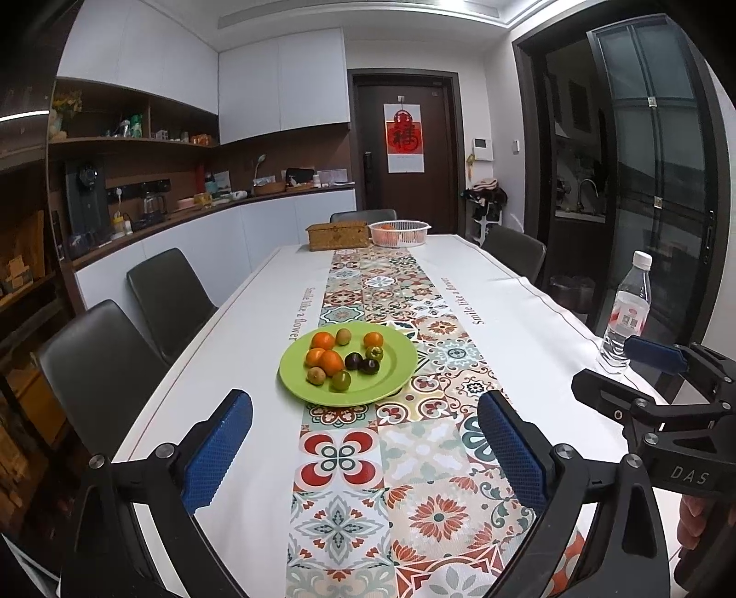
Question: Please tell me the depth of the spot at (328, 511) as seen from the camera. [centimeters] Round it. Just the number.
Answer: 24

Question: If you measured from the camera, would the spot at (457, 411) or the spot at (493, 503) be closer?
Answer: spot at (493, 503)

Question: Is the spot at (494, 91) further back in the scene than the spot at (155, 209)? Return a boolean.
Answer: true

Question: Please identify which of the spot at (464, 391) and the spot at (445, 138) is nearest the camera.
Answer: spot at (464, 391)

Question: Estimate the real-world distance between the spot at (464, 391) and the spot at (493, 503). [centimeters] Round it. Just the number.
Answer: 18

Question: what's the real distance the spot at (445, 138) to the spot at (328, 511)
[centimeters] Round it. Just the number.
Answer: 280

